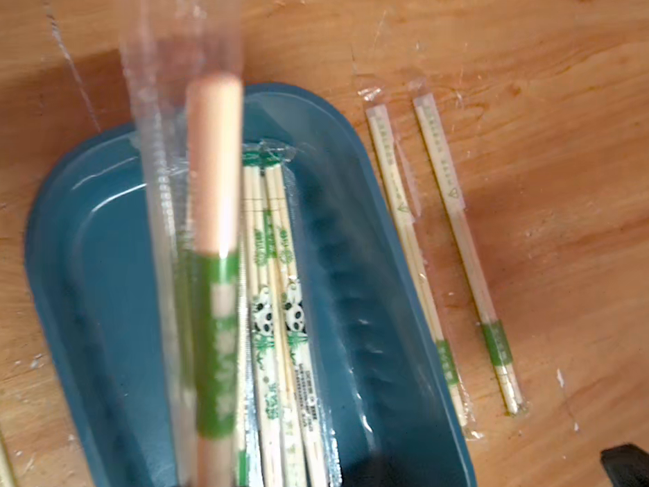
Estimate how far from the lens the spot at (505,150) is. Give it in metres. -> Its depth is about 0.366 metres.
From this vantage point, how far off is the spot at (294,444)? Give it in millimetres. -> Approximately 269 millimetres.
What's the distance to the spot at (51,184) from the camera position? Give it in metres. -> The camera is 0.168 metres from the spot at (51,184).
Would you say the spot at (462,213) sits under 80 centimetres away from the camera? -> yes
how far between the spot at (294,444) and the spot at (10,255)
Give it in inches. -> It comes to 7.3 inches.
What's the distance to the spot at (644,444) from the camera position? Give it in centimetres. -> 40.7 centimetres from the camera.
